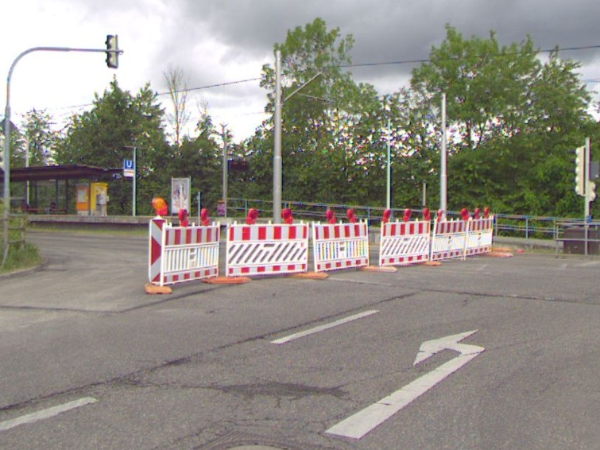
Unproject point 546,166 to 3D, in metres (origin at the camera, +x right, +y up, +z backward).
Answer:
(11.90, 2.75, -39.92)

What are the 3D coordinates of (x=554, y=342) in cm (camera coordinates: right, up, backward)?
(263, -118, -862)

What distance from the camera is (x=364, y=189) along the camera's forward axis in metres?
47.0

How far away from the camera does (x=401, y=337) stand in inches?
340

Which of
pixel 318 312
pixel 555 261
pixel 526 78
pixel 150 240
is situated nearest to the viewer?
pixel 318 312

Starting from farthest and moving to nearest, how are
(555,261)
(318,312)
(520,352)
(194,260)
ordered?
(555,261), (194,260), (318,312), (520,352)

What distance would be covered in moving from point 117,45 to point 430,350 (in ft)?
61.4

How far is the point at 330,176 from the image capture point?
46.7 metres

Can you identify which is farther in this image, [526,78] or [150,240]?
[526,78]

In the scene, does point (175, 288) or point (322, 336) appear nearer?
point (322, 336)

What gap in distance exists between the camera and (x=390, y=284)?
13.8 metres

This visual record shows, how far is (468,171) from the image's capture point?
138 feet

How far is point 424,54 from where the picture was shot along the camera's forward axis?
1774 inches

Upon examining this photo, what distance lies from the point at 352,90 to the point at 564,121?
11202 millimetres

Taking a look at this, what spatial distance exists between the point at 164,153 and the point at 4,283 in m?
44.0

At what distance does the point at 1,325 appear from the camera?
844 cm

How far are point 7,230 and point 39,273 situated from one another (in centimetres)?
340

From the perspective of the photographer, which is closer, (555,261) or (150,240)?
(150,240)

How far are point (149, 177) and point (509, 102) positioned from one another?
86.6 feet

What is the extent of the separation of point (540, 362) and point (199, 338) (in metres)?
3.33

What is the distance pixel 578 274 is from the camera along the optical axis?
53.0 ft

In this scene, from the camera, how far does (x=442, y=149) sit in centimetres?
4330

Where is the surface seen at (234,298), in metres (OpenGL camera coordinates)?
(-0.96, -1.02, -11.28)
